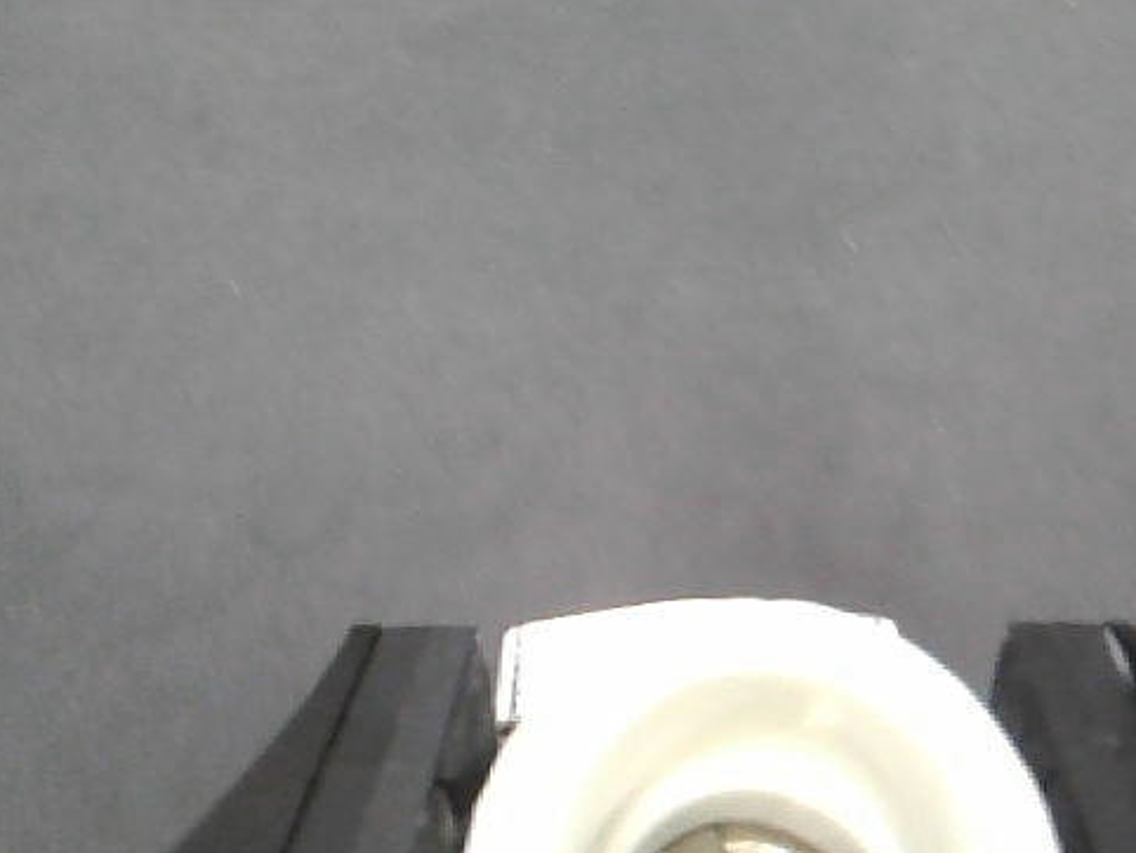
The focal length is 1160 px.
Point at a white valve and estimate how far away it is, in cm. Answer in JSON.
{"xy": [748, 797], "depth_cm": 10.3}
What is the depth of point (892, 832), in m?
0.097
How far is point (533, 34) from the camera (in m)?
0.593
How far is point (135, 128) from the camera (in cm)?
54.6
